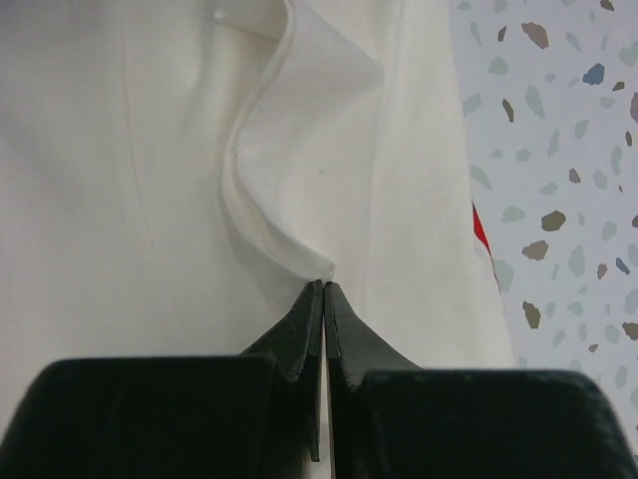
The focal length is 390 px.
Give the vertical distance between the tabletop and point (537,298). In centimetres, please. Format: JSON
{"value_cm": 0.0}

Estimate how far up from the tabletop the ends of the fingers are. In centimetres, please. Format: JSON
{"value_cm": 4.6}

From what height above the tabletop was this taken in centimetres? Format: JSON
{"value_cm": 18.8}

